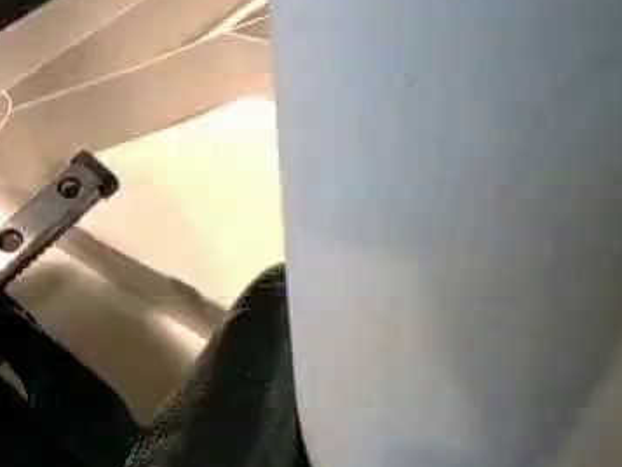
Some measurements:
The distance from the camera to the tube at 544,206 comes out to 1.8in.
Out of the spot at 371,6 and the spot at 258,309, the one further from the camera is the spot at 258,309.
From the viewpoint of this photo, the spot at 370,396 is 2.4in away.
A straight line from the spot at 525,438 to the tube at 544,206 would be 0.9in long.
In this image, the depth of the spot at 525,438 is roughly 2.2in.
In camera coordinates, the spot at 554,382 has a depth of 2.1in.
